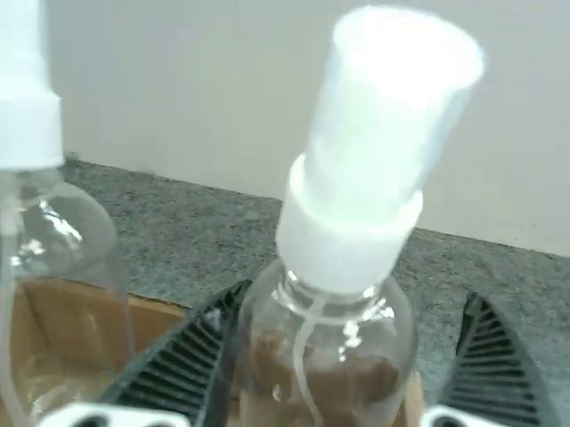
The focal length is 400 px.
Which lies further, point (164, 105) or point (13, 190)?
point (164, 105)

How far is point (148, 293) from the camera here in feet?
0.685

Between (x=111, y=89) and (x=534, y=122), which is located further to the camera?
(x=111, y=89)

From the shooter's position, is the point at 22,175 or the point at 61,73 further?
the point at 61,73

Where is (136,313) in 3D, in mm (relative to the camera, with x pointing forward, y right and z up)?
(153, -60, -38)

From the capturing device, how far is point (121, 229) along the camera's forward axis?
252mm

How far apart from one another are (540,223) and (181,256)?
9.40 inches

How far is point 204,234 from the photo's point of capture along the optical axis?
258 millimetres

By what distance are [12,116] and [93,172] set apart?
247 millimetres

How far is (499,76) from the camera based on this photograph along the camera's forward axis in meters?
0.235

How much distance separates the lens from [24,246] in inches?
3.85

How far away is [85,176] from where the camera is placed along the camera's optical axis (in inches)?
11.95

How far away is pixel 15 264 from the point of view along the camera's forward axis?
0.099 metres

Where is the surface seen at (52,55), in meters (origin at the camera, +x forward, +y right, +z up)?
(0.285, -0.172, 0.113)

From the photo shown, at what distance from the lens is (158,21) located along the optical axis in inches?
10.19

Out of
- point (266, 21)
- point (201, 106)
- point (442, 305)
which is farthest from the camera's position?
point (201, 106)

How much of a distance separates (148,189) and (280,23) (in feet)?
0.489

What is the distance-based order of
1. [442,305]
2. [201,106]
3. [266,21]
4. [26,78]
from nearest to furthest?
[26,78]
[442,305]
[266,21]
[201,106]

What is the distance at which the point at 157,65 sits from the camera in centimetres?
27.4

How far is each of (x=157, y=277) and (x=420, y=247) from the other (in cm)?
16.9

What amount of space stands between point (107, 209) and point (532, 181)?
0.281 m

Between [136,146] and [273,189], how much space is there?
4.36 inches

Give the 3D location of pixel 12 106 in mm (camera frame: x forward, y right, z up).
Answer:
(83, -59, 22)
